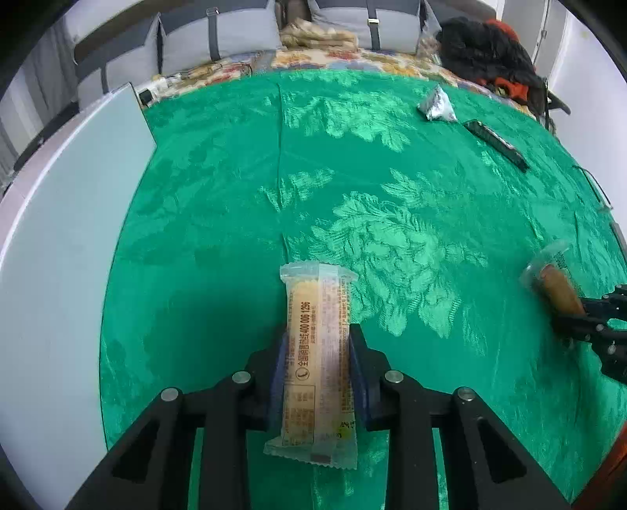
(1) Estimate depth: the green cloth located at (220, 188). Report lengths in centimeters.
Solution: It's about 18.0 cm away.
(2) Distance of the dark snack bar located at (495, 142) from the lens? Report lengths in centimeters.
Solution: Estimated at 22.1 cm.
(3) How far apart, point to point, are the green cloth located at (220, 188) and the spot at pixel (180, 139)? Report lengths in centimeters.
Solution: The distance is about 13.0 cm.
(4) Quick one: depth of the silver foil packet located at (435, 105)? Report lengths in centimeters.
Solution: 22.3 cm, roughly.
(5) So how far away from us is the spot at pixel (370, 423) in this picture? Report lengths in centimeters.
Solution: That's 6.5 cm.
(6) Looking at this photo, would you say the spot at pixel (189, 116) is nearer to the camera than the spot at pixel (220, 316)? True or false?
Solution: false
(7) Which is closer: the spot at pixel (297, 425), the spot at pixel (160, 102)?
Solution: It looks like the spot at pixel (297, 425) is nearer.
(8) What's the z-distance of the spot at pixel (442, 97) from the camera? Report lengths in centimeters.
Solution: The depth is 21.7 cm.
